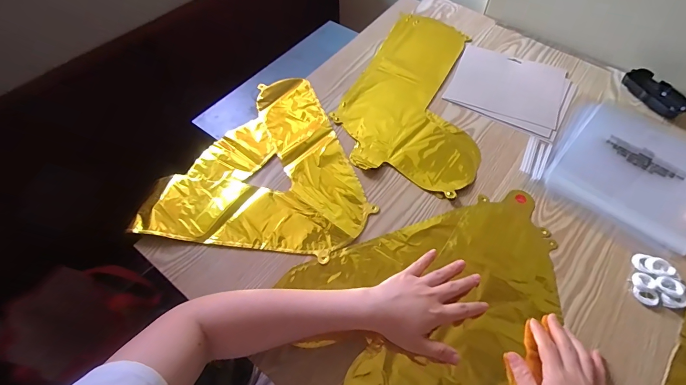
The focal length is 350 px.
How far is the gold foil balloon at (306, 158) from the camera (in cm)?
57.2
